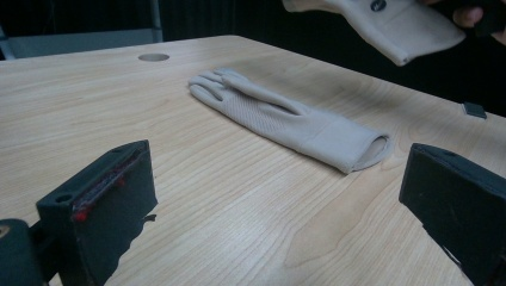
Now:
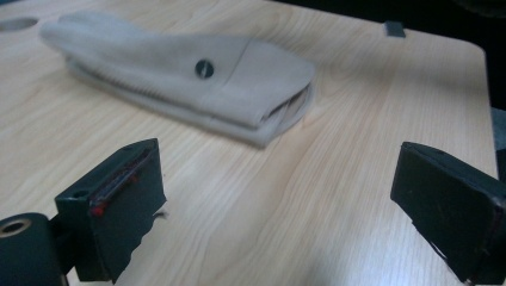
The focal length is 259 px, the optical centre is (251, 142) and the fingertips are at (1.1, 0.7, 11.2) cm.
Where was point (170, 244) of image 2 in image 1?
[261, 228]
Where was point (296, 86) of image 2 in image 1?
[376, 133]
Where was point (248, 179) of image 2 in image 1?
[331, 197]
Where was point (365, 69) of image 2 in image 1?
[443, 137]
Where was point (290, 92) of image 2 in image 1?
[370, 137]
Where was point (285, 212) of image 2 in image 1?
[363, 230]
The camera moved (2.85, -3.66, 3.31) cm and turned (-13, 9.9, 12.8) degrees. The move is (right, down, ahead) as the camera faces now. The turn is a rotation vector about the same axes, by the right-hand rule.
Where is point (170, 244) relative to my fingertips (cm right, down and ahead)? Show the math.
Match in image 1: (261, 228)
Lens distortion: small
Without the rotation = (261, 228) rotated by (13, -9.9, -12.8) degrees = (228, 168)
Parallax in y = 168 − 244 = -76 px
Pixels from centre = 168 − 142 = 26 px
Depth = (focal length × move down − pixels from centre × move ahead) / parallax = (259 × (-3.66) − 26 × 3.31) / (-76) = (-947.94 − 86.06) / (-76) = -1034 / (-76) = 13.6 cm
Right of the camera = (x − centre x) × depth / focal length = (170 − 251) × 13.6 / 259 = -4.3 cm
Down from the camera = (y − centre y) × depth / focal length = (244 − 142) × 13.6 / 259 = 5.4 cm
Offset = (right, down, depth) − fingertips = (-4.3, 5.4, 13.6) − (1.1, 0.7, 11.2) = (-5.4, 4.7, 2.4) cm
Would the fingertips close on that exact spot? no
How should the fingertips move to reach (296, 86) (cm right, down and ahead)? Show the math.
Match in image 1: (376, 133)
Lens distortion: small
Without the rotation = (376, 133) rotated by (13, -9.9, -12.8) degrees = (318, 53)
Parallax in y = 53 − 86 = -33 px
Pixels from centre = 53 − 142 = -89 px
Depth = (focal length × move down − pixels from centre × move ahead) / parallax = (259 × (-3.66) − (-89) × 3.31) / (-33) = (-947.94 − (-294.59)) / (-33) = -653.35 / (-33) = 19.8 cm
Right of the camera = (x − centre x) × depth / focal length = (296 − 251) × 19.8 / 259 = 3.4 cm
Down from the camera = (y − centre y) × depth / focal length = (86 − 142) × 19.8 / 259 = -4.3 cm
Offset = (right, down, depth) − fingertips = (3.4, -4.3, 19.8) − (1.1, 0.7, 11.2) = (2.3, -5.0, 8.6) cm
Would the fingertips close on that exact spot? no
